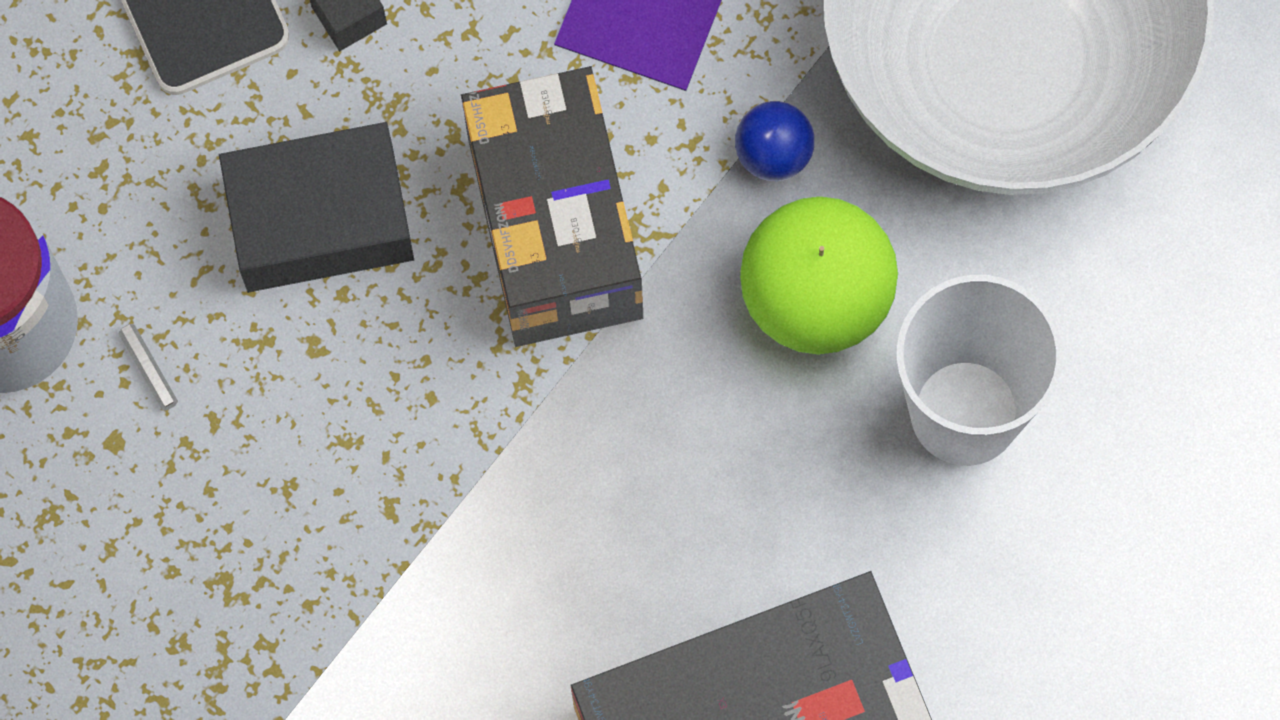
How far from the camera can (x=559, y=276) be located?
6.653 feet

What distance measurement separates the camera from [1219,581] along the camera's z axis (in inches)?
81.04

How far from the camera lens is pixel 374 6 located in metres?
2.113

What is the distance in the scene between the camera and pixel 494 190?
6.693ft

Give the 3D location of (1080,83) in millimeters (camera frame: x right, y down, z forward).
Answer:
(225, -141, 2124)

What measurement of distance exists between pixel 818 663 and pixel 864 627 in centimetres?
2.8

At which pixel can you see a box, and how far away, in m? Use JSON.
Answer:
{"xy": [553, 206], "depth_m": 2.037}

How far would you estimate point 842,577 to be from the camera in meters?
2.062

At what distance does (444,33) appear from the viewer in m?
2.139

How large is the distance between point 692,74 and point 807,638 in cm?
31.6

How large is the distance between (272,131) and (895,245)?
1.061 ft

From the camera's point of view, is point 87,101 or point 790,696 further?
point 87,101

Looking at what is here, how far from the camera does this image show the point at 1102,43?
6.978 ft

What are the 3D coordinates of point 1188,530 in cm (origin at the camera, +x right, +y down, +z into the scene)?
(27.2, 8.5, 206.6)

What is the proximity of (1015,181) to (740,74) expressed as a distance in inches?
6.14

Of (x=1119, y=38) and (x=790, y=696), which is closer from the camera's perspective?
(x=790, y=696)

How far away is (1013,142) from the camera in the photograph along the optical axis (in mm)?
2114
